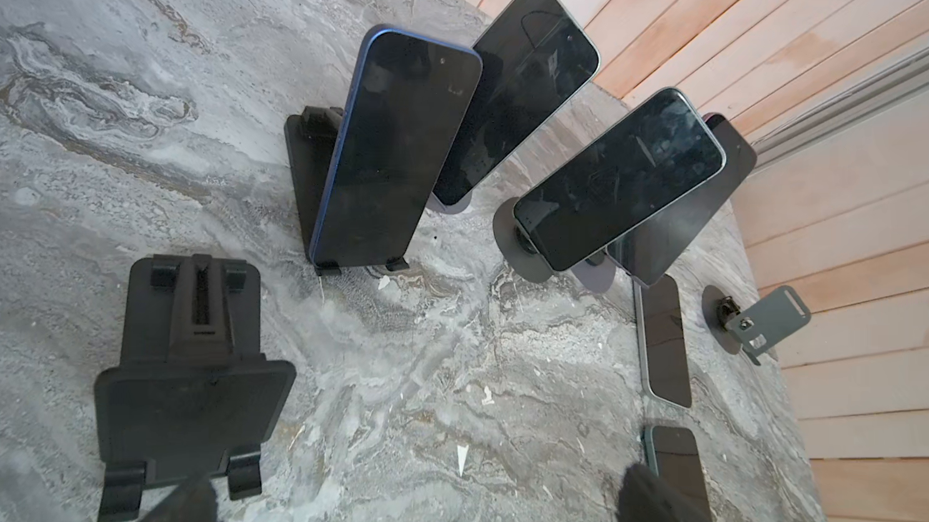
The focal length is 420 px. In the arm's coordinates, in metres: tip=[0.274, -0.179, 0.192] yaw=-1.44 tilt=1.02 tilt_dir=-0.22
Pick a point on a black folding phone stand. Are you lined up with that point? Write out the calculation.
Black folding phone stand: at (193, 398)
Going straight down, the gripper lands at: (264, 485)
Gap right in the picture ≈ -0.044 m
Gap up in the picture ≈ 0.030 m
Picture right, in the arm's axes = (cos(yaw), sin(yaw)) = (cos(-1.44), sin(-1.44)) = (0.130, -0.991)
Picture up, in the arm's axes = (-sin(yaw), cos(yaw)) = (0.991, 0.130)
Move = gap right × picture right + gap up × picture up = -0.044 × (0.130, -0.991) + 0.030 × (0.991, 0.130) = (0.024, 0.048) m
Target = tip + move = (0.274, -0.179) + (0.024, 0.048) = (0.298, -0.131) m
Length of the move = √(0.024² + 0.048²) = 0.054 m
Lined up (within 0.02 m)? 0.054 ≥ 0.02, so no
